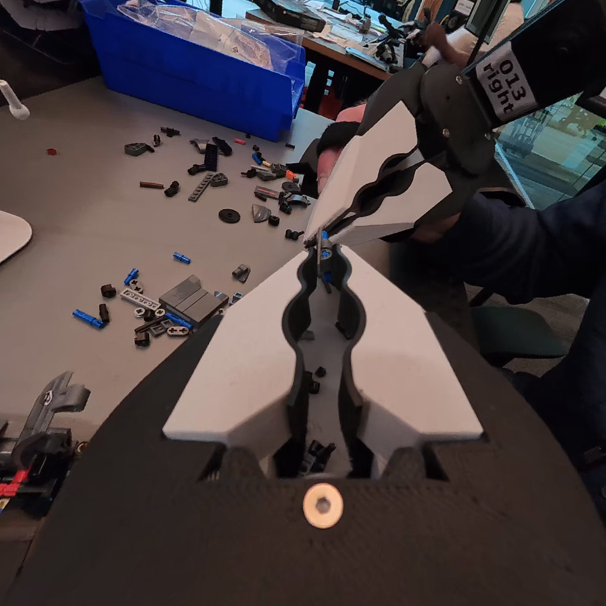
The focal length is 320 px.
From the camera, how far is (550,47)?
0.471ft

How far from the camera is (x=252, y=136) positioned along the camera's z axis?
0.515 m

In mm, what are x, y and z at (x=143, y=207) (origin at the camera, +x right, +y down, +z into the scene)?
(-169, -103, 347)

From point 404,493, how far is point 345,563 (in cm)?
1.3

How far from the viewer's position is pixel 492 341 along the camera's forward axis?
47.6 centimetres

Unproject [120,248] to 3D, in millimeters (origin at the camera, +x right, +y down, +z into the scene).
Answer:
(-168, -53, 306)

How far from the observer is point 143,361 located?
247mm

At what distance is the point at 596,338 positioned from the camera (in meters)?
0.290

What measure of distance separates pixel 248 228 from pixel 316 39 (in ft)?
4.874

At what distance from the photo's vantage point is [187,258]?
31.2 cm

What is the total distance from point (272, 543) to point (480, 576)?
0.092ft

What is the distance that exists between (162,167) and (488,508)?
452 millimetres

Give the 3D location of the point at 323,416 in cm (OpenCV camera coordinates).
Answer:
(1.7, 8.6, 25.2)

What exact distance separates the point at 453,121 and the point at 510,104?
37mm

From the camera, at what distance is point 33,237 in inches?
11.45

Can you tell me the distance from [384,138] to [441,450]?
161mm

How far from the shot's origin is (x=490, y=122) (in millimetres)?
200

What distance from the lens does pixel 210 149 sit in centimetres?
44.3
